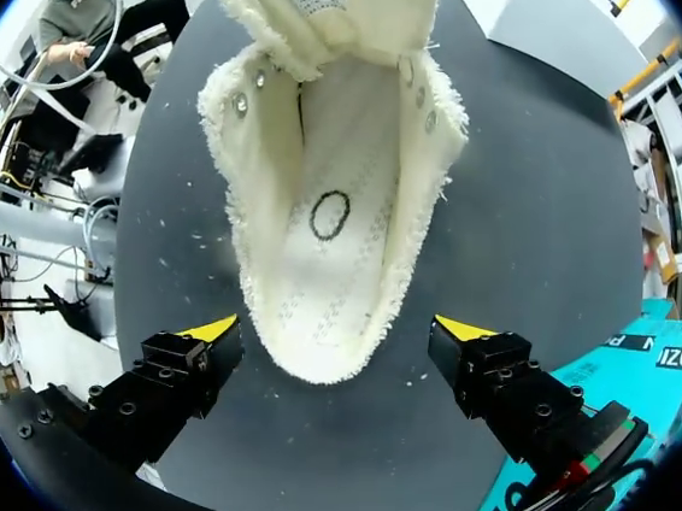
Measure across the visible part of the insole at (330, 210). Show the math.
Actual size ≈ 5.9 cm
Opposite edges: (295, 206), (388, 219)
Size in the image = √((388 - 295)² + (219 - 206)²) = 94 px
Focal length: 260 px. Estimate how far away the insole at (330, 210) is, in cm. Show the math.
Distance = focal length × actual size / size in the image = 260 × 5.9 / 94 = 16.3 cm
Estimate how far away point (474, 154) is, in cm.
17.6
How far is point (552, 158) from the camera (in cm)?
17.9
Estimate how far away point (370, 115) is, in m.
0.176
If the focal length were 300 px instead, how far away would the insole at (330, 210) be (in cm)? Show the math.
Distance = focal length × actual size / size in the image = 300 × 5.9 / 94 = 18.8 cm
